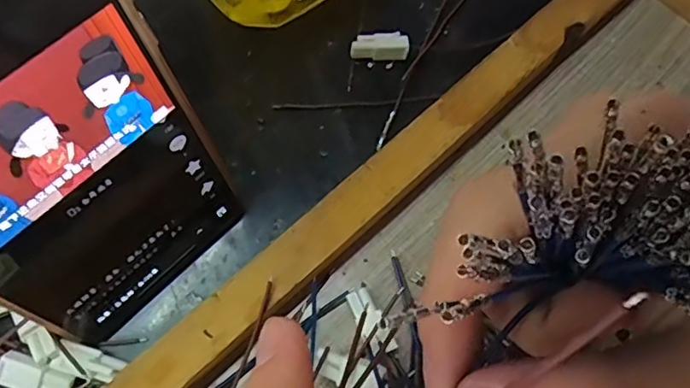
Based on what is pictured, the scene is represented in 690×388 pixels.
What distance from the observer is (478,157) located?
0.797 ft

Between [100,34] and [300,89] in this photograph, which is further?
[300,89]

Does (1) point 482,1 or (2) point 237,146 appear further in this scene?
(1) point 482,1

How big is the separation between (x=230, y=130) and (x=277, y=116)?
0.022 meters

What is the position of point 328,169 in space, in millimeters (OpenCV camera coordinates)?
(-7, -10, 243)

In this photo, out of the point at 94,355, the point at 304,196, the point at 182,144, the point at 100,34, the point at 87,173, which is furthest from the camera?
the point at 304,196

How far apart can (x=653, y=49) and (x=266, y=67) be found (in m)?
0.186

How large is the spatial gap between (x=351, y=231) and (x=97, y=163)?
9.0cm

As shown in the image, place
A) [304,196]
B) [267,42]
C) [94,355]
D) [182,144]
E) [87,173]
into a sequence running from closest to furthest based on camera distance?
[87,173], [182,144], [94,355], [304,196], [267,42]

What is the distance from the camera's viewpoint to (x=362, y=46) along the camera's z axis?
256 millimetres

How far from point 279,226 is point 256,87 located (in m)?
0.067

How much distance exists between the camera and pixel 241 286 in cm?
19.9

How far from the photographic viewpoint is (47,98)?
138mm

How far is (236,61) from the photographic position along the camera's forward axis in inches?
10.19

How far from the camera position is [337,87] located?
0.839 ft

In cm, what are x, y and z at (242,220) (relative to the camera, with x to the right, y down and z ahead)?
(-4.2, 1.1, 23.3)

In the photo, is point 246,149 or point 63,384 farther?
point 246,149

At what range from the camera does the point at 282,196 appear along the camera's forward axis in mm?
238

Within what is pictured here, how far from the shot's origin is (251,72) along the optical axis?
25.7 cm

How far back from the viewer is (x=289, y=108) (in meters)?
0.251

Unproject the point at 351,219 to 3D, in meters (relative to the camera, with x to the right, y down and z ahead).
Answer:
(0.002, 0.009, 0.210)

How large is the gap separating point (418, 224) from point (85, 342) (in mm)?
133

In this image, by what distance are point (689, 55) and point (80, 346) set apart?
29.5 cm
